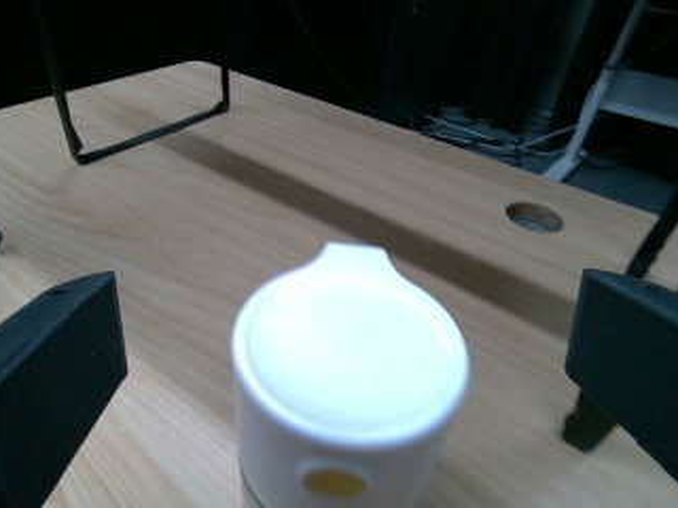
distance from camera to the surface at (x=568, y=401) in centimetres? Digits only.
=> 26.3
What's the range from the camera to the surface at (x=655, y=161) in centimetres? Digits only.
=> 210.5
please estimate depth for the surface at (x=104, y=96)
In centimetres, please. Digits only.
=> 54.0
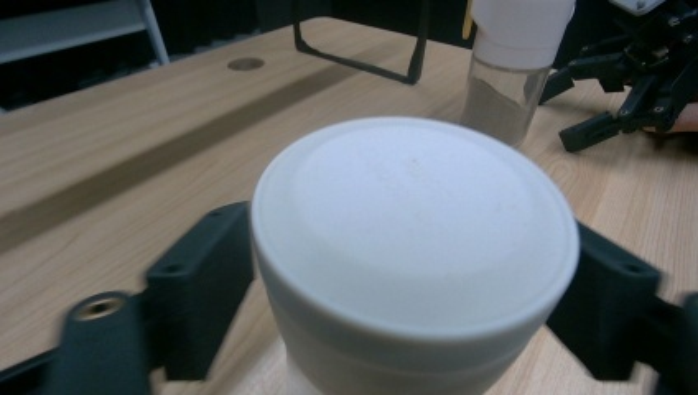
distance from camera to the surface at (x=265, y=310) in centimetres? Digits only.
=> 19.3
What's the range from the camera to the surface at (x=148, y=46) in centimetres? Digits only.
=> 214.8
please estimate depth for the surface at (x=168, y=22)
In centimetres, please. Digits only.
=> 205.9
